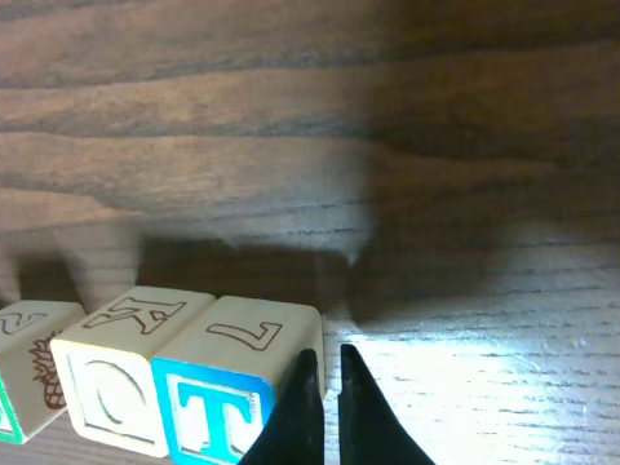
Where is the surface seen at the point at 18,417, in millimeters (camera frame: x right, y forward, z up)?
(-82, 119, -53)

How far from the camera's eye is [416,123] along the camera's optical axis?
87 mm

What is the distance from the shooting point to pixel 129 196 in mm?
119

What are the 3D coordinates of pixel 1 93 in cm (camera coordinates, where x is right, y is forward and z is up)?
(-9.0, 12.3, 4.1)

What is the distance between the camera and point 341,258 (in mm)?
102

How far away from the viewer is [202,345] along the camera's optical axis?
0.314 ft

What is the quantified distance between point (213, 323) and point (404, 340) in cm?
4.7

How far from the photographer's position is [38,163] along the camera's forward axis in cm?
12.6

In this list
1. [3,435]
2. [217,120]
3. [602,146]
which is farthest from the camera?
[3,435]

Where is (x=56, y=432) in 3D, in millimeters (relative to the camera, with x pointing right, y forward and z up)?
(-102, 169, -80)

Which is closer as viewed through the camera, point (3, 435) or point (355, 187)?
point (355, 187)

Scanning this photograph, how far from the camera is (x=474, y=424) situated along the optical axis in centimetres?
10.4

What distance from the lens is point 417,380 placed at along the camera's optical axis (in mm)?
106

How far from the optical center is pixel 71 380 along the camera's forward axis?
10.4cm

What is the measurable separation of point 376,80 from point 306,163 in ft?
0.079

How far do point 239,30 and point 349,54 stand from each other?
0.086ft

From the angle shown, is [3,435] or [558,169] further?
[3,435]

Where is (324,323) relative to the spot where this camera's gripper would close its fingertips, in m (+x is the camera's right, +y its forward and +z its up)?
(0.002, 0.015, 0.011)

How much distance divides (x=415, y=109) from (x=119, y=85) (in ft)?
0.247

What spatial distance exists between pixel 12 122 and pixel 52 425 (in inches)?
4.70

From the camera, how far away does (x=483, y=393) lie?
101 mm

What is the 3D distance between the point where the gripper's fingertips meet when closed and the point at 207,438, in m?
0.028

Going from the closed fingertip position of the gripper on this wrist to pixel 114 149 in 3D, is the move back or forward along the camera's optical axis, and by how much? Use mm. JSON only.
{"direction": "forward", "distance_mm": 20}

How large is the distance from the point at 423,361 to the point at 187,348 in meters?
0.057

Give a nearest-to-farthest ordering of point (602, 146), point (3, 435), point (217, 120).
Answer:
point (602, 146) < point (217, 120) < point (3, 435)

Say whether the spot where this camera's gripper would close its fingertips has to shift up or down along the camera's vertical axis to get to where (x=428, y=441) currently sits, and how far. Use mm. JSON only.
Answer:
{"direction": "down", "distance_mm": 21}

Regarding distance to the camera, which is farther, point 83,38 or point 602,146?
point 83,38
